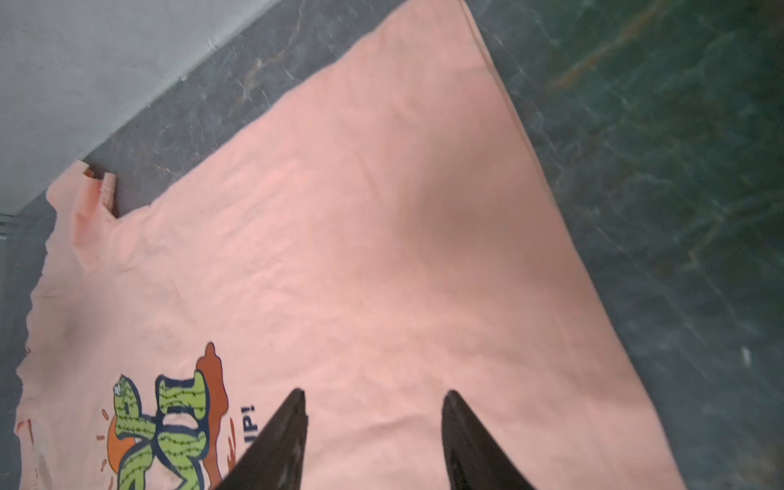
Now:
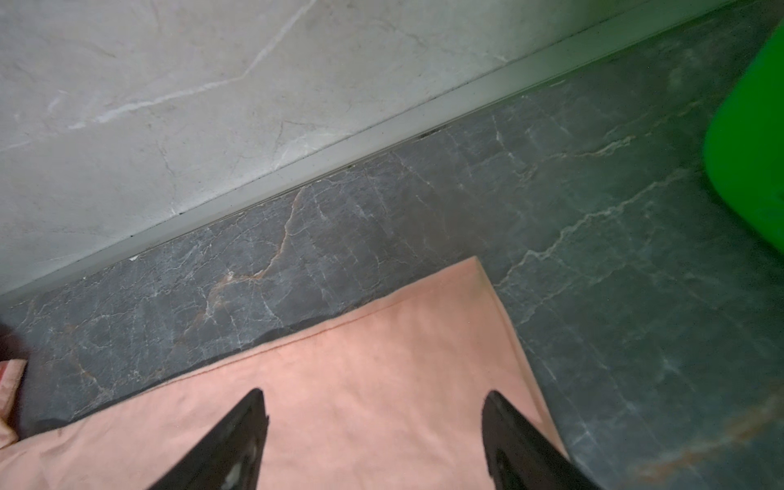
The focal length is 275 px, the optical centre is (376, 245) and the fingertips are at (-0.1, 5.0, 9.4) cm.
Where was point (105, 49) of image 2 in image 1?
out of view
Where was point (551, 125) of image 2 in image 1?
out of view
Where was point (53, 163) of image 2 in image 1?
out of view
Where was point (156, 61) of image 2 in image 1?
out of view
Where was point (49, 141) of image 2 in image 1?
out of view
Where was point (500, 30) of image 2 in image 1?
out of view
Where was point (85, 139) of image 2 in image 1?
out of view
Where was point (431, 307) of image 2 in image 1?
[412, 20]
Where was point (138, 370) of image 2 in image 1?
[198, 151]
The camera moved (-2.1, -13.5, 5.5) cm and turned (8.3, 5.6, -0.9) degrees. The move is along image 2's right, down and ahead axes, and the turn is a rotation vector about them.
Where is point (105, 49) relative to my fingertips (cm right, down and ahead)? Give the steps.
In image 1: out of view, so can't triangulate
Estimated depth ≈ 12.4 cm
Right of the camera ≈ -12.2 cm
Down from the camera ≈ -8.3 cm
From the fingertips = (right, down, depth) − fingertips = (-12.2, -8.3, 12.4) − (-0.1, 5.0, 9.4) = (-12.1, -13.3, 3.0) cm
Would the fingertips close on that exact spot? no
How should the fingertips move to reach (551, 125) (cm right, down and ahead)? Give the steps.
In image 1: out of view, so can't triangulate
Estimated depth ≈ 14.1 cm
Right of the camera ≈ 9.0 cm
Down from the camera ≈ -5.8 cm
From the fingertips = (right, down, depth) − fingertips = (9.0, -5.8, 14.1) − (-0.1, 5.0, 9.4) = (9.1, -10.8, 4.7) cm
Would the fingertips close on that exact spot? no
